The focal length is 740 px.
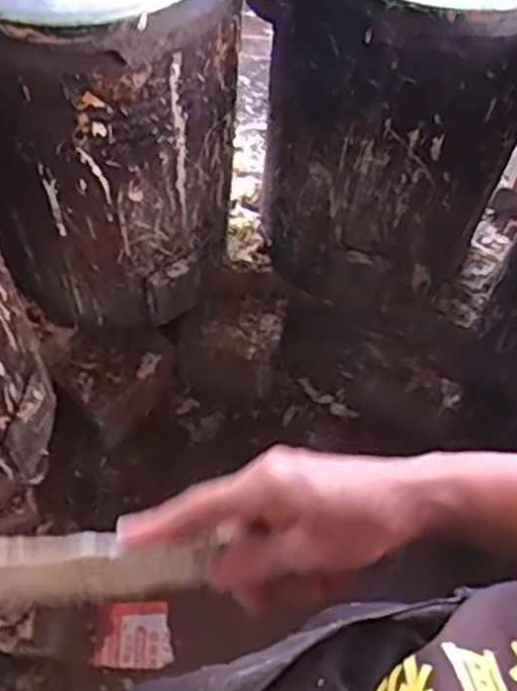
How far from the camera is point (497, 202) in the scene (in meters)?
1.574

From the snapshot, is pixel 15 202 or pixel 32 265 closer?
pixel 15 202

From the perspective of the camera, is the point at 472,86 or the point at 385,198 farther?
the point at 385,198

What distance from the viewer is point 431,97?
860 mm

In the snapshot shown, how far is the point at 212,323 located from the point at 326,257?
249 mm

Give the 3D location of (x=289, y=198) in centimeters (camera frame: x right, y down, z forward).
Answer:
(5.0, -23.7, 116.9)

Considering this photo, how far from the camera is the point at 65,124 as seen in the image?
32.22 inches

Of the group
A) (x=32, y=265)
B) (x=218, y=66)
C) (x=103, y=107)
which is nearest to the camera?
(x=103, y=107)

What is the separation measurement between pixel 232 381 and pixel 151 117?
0.652 metres

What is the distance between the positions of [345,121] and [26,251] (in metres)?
0.506

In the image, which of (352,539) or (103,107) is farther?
(103,107)

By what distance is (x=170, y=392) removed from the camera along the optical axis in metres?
1.367

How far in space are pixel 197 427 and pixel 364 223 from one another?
0.527 metres

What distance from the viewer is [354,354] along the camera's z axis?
1355mm

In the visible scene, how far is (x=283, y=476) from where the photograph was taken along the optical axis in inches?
14.87

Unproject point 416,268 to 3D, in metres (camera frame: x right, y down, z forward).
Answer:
(0.258, -0.127, 1.191)

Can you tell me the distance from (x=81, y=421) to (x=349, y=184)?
648mm

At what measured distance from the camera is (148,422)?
1.377m

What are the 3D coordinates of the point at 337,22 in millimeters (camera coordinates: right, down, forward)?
(91, -371, 814)

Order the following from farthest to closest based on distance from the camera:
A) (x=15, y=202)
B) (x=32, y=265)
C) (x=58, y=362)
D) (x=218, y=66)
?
(x=58, y=362) > (x=32, y=265) > (x=15, y=202) > (x=218, y=66)

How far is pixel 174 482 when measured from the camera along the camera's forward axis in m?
1.419

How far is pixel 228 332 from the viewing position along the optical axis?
53.22 inches

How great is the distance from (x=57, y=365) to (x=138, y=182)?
47.2 centimetres
